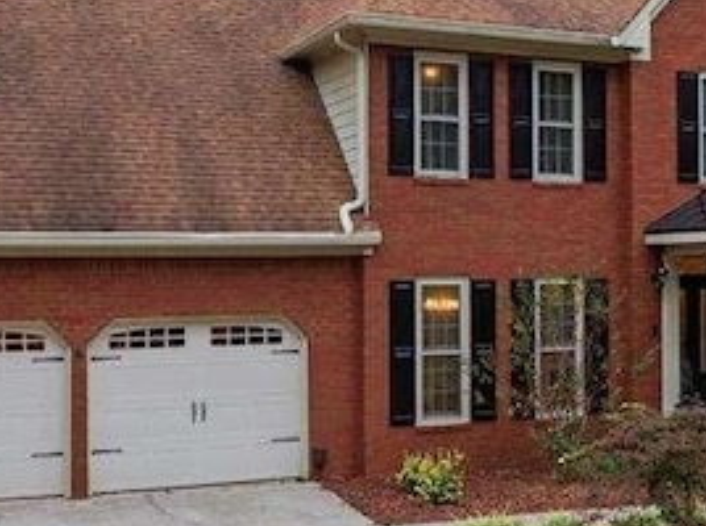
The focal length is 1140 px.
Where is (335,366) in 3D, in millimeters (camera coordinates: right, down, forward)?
(-199, 1282, 14559)

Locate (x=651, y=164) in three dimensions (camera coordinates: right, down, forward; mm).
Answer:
(4110, -1355, 15450)

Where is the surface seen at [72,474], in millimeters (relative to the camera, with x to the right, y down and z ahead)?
(-3192, 2397, 13649)

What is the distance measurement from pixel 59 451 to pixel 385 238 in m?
4.58

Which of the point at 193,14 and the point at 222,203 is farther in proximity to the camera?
the point at 193,14

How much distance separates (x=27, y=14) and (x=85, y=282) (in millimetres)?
4444

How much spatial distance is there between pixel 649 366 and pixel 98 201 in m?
7.59

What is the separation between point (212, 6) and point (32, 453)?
23.2 feet

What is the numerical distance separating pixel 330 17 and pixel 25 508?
24.4 ft

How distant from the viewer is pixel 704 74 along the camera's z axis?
15719 millimetres

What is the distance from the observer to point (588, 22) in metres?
15.2

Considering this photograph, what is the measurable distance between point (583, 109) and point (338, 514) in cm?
640

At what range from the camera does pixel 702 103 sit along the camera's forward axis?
51.7 ft

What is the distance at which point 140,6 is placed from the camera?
54.3 ft

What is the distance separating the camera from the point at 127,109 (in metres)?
15.0

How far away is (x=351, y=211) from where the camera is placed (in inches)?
564

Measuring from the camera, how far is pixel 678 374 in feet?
51.5

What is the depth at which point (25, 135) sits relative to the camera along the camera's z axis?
14.2 metres

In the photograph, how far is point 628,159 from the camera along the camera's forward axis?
50.5 feet
